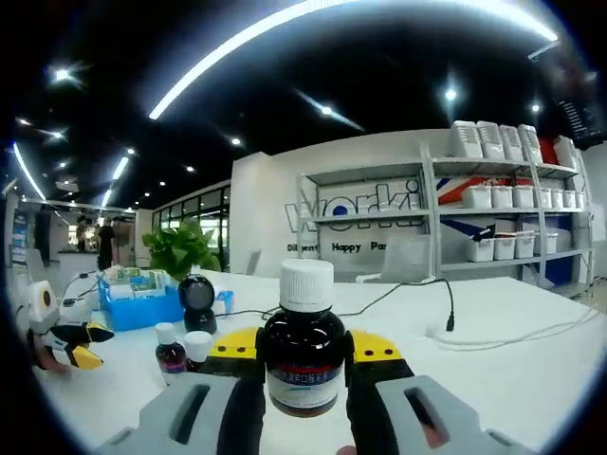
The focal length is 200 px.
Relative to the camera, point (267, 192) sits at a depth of 3.30 m.
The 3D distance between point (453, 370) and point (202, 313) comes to 0.50 m.
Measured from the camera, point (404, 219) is 2.38 m away.
